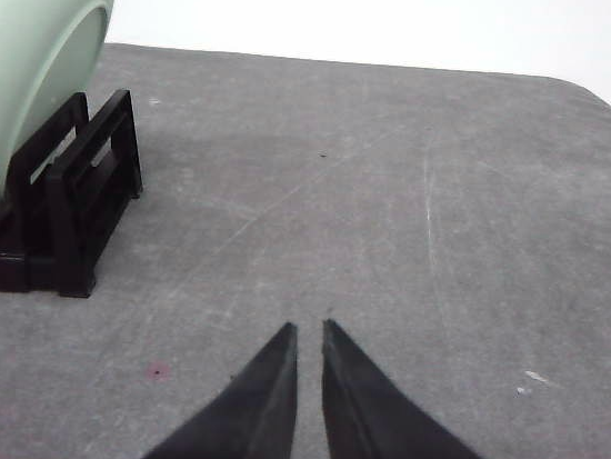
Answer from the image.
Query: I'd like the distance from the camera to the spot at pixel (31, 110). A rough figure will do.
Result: Depth: 10 inches.
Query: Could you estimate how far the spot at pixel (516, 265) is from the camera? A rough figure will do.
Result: 13 inches.
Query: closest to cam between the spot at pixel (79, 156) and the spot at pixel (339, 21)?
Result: Looks like the spot at pixel (79, 156).
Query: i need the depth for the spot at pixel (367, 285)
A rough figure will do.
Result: Approximately 12 inches.
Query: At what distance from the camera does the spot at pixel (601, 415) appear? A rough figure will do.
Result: It's roughly 10 inches from the lens.
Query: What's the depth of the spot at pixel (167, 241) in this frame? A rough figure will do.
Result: I'd estimate 13 inches.
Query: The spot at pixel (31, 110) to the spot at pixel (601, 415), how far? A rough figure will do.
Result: Around 13 inches, point to point.
